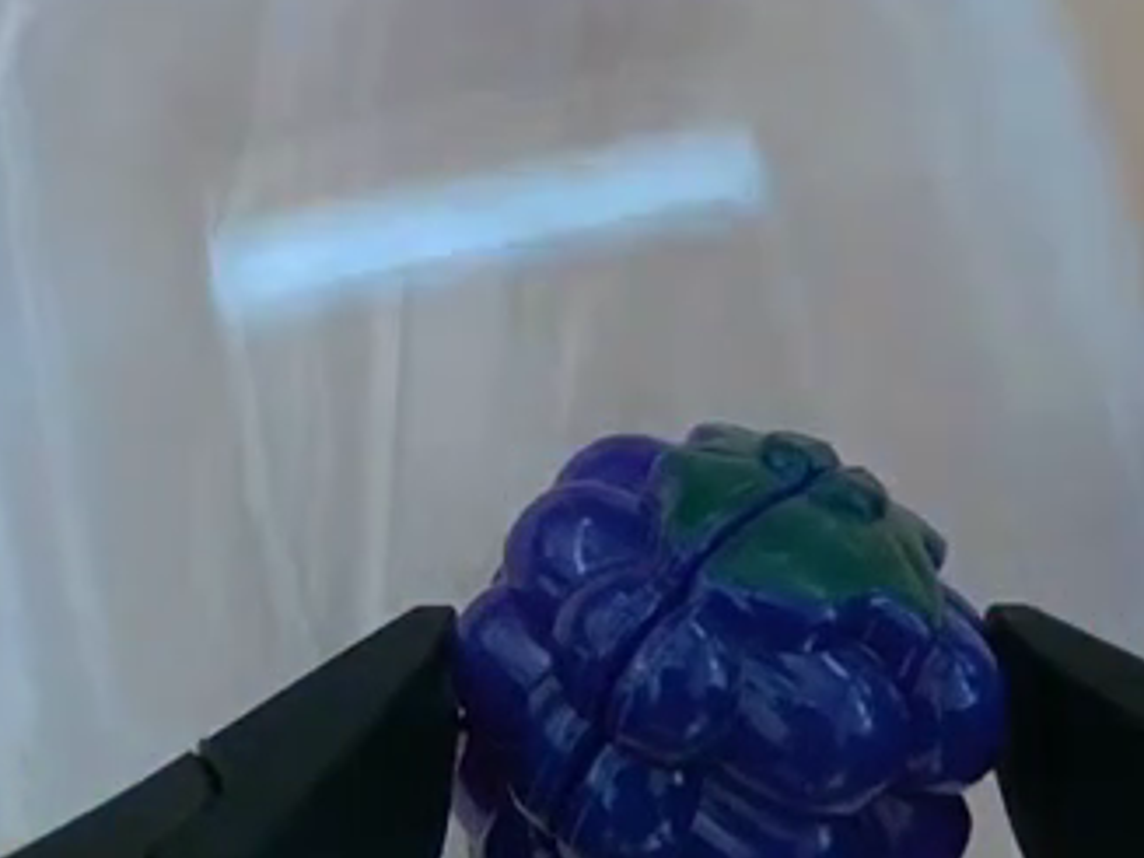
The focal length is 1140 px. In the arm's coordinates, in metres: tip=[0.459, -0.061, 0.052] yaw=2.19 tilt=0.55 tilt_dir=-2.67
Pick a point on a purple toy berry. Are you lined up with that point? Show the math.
Purple toy berry: at (704, 758)
Spot straight below the gripper: (733, 665)
Error right in the picture ≈ -0.007 m
Error up in the picture ≈ -0.008 m
Picture right, in the arm's axes = (cos(yaw), sin(yaw)) = (cos(2.19), sin(2.19)) = (-0.580, 0.814)
Picture up, in the arm's axes = (-sin(yaw), cos(yaw)) = (-0.814, -0.580)
Move = error right · picture right + error up · picture up = -0.007 · (-0.580, 0.814) + (-0.008) · (-0.814, -0.580) = (0.011, -0.001) m
Target = tip + move = (0.459, -0.061) + (0.011, -0.001) = (0.470, -0.062) m
Length of the move = √(0.011² + (-0.001)²) = 0.011 m
Lined up (within 0.02 m)? 0.011 < 0.02, so yes
